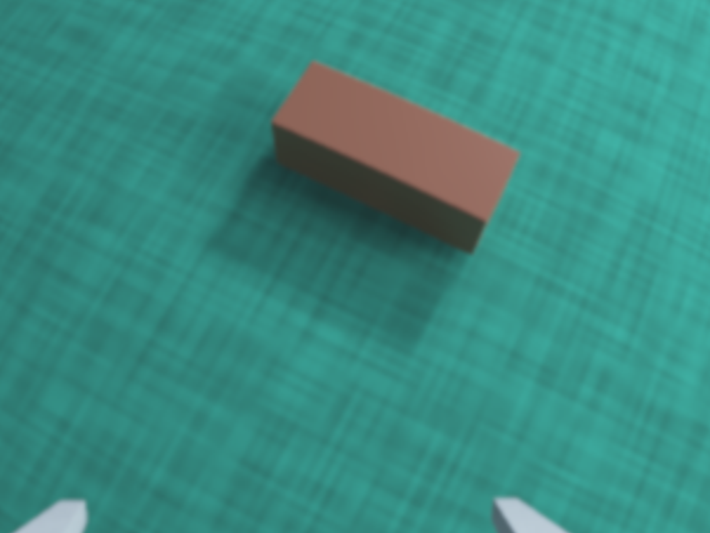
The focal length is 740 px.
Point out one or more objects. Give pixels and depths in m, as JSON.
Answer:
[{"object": "block", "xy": [392, 154], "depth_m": 0.314}]

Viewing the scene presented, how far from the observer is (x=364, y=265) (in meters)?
0.34

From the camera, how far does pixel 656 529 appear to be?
0.29 metres

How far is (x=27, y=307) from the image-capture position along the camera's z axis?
325mm

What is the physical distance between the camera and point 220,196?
0.35 m

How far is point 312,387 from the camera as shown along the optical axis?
314 millimetres

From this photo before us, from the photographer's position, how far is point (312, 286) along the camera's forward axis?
1.087 ft

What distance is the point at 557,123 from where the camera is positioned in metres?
0.37

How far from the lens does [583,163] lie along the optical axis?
358 mm
